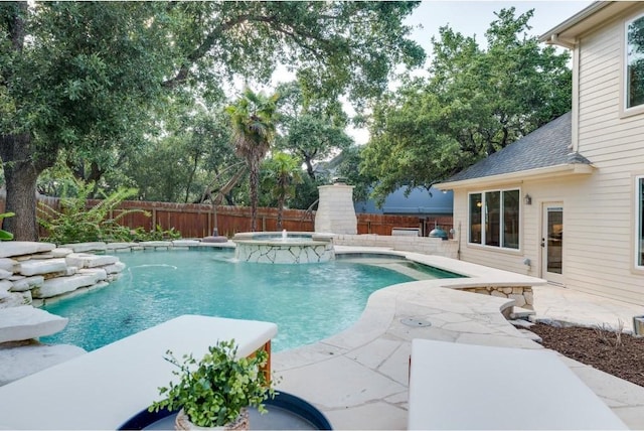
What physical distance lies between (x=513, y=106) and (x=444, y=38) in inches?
168

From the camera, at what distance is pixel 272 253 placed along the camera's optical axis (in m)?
10.5

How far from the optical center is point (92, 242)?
1093 centimetres

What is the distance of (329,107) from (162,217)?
8999 millimetres

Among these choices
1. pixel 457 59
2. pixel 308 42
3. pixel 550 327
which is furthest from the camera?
pixel 457 59

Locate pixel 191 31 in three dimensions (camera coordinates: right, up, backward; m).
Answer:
(-2.77, 3.91, -8.14)

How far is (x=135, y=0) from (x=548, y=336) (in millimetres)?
7346

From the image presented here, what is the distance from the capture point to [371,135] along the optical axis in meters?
15.1

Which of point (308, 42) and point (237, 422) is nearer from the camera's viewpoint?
point (237, 422)

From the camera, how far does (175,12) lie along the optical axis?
25.4ft

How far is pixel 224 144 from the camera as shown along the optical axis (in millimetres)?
17984

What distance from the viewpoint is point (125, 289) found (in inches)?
276

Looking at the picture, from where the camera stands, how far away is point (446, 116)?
12891 millimetres

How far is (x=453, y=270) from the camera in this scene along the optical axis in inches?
300

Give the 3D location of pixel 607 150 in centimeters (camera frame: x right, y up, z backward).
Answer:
(537, 122, -720)

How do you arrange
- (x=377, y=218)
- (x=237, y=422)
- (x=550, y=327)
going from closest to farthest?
(x=237, y=422)
(x=550, y=327)
(x=377, y=218)

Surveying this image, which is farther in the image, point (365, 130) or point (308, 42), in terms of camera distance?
point (365, 130)

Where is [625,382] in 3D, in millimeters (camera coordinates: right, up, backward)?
(2319, -1273, -2924)

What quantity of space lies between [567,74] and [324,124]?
9962 mm

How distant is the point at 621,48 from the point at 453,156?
20.5 feet

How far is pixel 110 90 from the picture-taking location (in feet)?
18.2

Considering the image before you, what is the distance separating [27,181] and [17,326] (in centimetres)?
627
